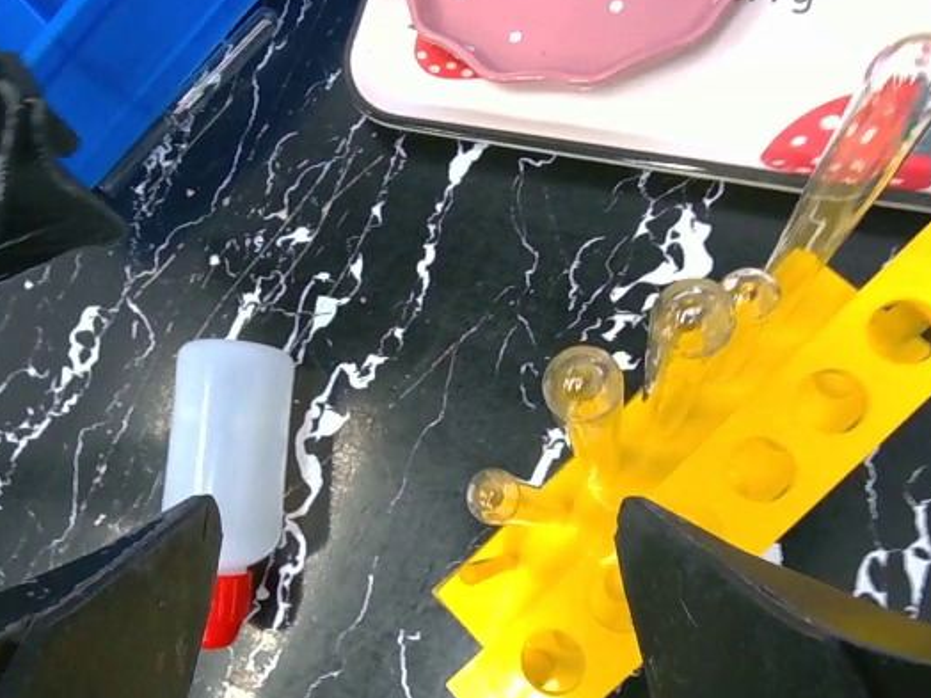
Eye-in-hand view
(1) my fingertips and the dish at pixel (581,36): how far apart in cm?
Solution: About 30.5 centimeters
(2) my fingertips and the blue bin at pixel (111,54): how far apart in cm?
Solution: About 36.7 centimeters
